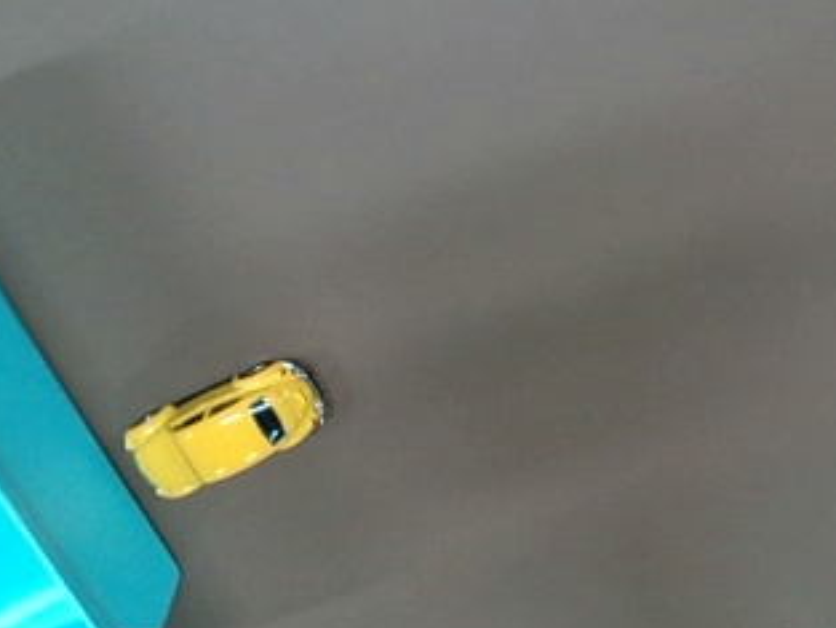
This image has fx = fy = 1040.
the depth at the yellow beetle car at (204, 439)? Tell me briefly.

The camera sees the yellow beetle car at (204, 439) at a depth of 48.1 centimeters.

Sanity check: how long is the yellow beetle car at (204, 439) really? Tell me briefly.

Measured end to end, the yellow beetle car at (204, 439) is approximately 9.2 centimeters.

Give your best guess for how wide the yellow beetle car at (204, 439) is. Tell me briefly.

To grasp the yellow beetle car at (204, 439), the gripper must open about 4.2 centimeters.

